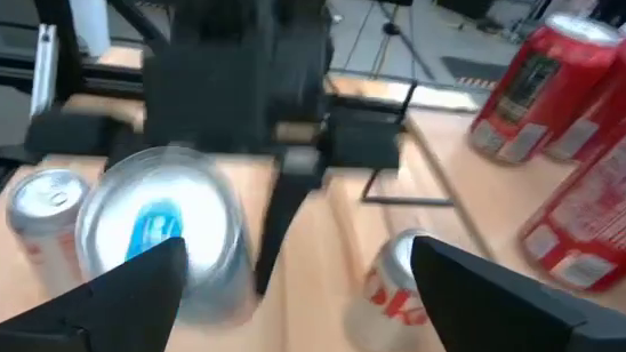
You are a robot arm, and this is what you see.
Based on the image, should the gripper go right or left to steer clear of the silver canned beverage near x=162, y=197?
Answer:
right
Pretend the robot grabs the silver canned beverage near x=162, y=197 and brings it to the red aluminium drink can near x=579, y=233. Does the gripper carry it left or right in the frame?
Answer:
right
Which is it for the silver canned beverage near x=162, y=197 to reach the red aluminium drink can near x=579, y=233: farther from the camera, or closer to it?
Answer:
farther
